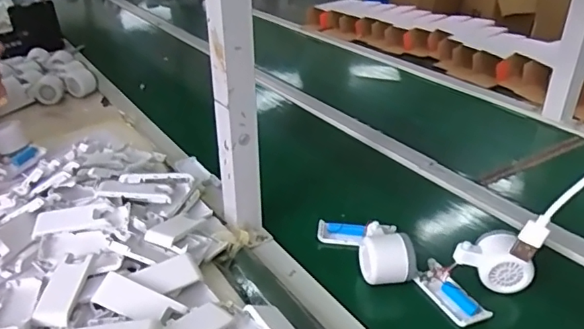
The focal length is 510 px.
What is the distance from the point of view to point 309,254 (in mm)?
687

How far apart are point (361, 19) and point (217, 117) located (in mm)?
1025

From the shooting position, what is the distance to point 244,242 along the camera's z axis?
26.81 inches

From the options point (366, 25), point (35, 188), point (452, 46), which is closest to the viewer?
point (35, 188)

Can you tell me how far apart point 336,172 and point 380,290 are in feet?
0.82

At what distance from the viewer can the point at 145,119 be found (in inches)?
39.59

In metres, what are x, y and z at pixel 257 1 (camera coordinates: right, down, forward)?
(-0.147, -0.691, 2.187)

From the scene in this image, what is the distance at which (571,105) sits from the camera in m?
0.99

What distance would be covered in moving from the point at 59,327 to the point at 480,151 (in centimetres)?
209.9

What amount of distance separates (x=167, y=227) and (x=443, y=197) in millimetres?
440

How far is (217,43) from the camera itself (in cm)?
58.7

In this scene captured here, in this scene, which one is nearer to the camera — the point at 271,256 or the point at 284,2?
the point at 271,256

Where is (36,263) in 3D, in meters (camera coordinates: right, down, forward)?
(-0.308, 0.119, 0.595)

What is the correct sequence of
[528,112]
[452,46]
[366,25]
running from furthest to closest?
1. [366,25]
2. [452,46]
3. [528,112]

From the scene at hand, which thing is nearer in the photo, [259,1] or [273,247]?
[273,247]

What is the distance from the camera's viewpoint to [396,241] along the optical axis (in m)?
0.61

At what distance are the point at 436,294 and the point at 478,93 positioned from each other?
0.70 metres

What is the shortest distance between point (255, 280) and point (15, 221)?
1.094 feet

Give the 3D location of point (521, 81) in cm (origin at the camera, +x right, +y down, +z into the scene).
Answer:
(49.8, -18.0, 115.7)

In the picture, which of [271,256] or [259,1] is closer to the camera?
[271,256]

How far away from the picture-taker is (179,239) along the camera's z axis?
2.041 ft

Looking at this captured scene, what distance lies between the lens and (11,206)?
26.27 inches

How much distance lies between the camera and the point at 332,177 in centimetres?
82.6
